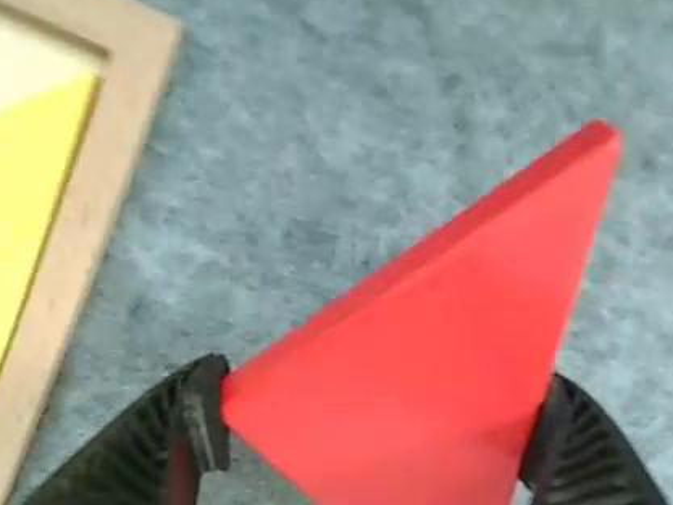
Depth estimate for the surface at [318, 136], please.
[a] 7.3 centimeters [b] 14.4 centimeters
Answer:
b
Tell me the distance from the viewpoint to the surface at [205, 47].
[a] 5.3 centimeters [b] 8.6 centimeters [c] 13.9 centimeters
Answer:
c
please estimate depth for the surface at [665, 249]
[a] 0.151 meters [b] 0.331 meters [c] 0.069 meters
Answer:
a
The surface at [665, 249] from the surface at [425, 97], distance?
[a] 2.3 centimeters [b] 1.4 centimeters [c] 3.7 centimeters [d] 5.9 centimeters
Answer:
d
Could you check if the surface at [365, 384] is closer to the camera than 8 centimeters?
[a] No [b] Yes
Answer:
a
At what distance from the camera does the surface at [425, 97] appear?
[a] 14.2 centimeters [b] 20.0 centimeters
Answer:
a
